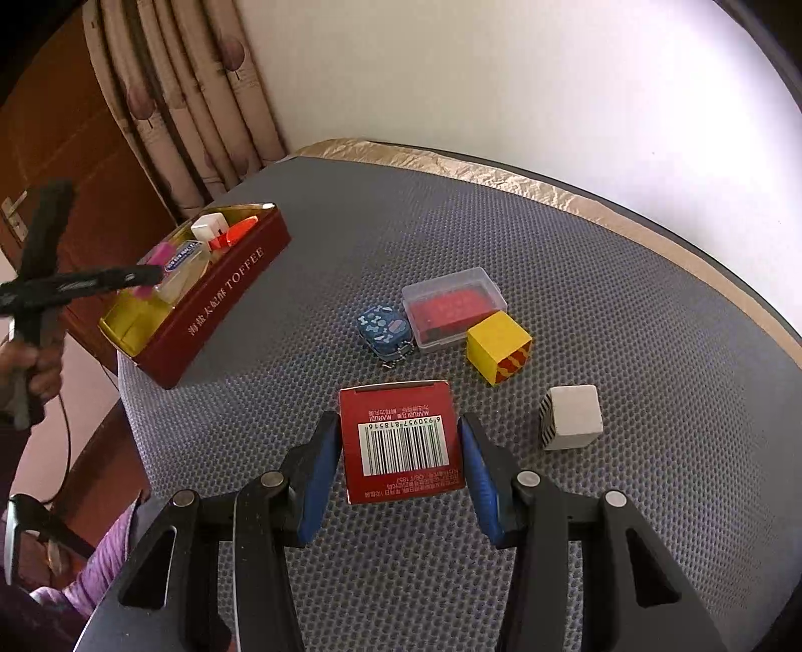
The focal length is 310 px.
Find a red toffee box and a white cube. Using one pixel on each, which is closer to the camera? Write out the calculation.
Red toffee box: at (399, 429), depth ~ 11.0 cm
White cube: at (569, 411), depth ~ 15.7 cm
Depths: 11.0 < 15.7
Closer to the camera: red toffee box
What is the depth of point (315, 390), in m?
0.23
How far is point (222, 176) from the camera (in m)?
0.73
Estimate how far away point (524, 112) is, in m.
0.33
